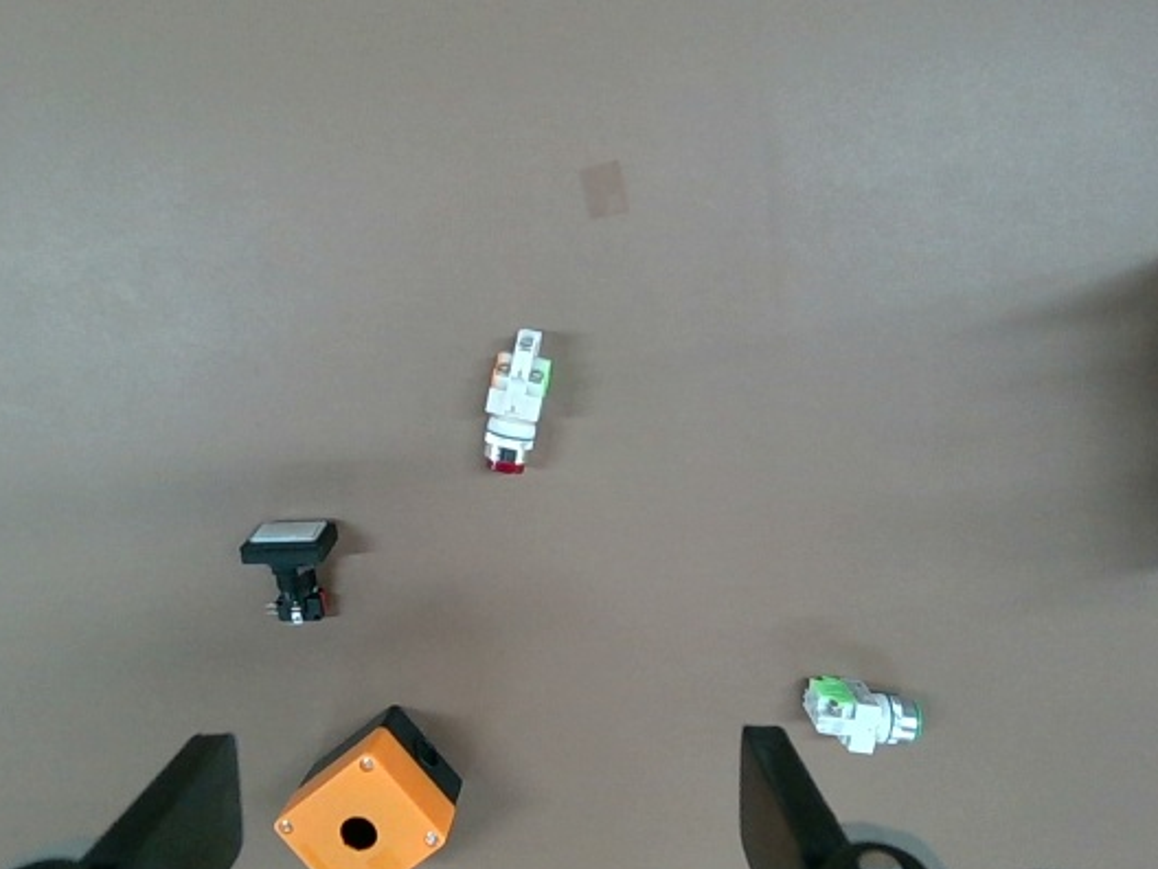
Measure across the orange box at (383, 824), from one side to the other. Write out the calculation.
True size: about 8.1 cm
Edges: (327, 756), (415, 863)
Size in the image = sqrt((415 - 327)^2 + (863 - 756)^2) = 139 px
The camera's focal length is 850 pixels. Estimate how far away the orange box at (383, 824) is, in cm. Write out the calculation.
Depth = focal length * true size / size in the image = 850 * 8.1 / 139 = 49.5 cm
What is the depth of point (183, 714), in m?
0.556
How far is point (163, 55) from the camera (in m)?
0.497
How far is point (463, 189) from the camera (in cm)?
49.8
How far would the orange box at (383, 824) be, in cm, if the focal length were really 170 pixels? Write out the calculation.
Depth = focal length * true size / size in the image = 170 * 8.1 / 139 = 9.9 cm
